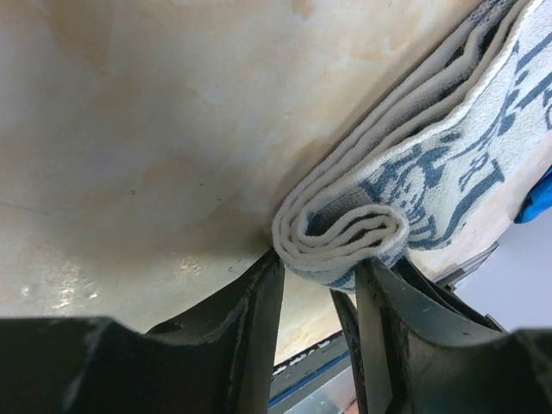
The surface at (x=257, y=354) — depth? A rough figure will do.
92 mm

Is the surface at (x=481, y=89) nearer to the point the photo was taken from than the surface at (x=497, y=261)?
yes

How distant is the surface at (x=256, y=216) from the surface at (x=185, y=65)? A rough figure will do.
60 mm

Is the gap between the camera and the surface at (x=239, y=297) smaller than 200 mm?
yes

